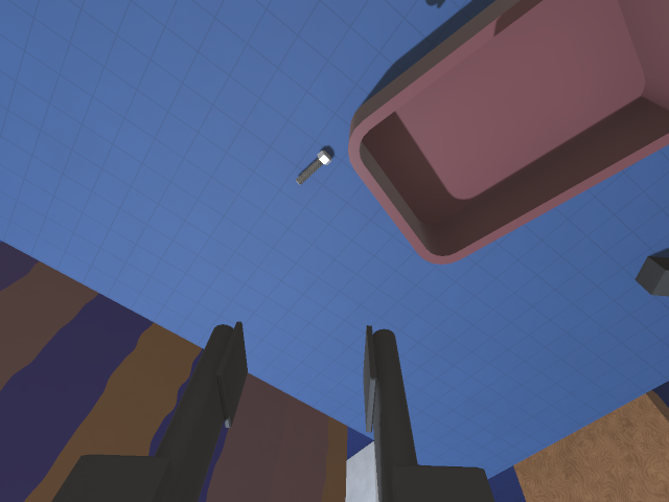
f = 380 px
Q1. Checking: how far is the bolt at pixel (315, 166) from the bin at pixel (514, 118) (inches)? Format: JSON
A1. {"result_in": 5.7}

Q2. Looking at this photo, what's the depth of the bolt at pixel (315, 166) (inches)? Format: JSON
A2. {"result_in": 11.4}

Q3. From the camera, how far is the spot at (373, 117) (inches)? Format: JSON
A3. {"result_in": 8.8}

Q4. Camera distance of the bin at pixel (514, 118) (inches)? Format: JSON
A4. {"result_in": 10.5}

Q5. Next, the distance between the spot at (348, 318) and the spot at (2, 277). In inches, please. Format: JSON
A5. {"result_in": 23.2}

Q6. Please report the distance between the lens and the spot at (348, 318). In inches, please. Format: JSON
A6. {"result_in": 14.5}

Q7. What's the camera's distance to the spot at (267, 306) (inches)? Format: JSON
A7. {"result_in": 14.5}

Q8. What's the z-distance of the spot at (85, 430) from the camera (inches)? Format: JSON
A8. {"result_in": 20.9}

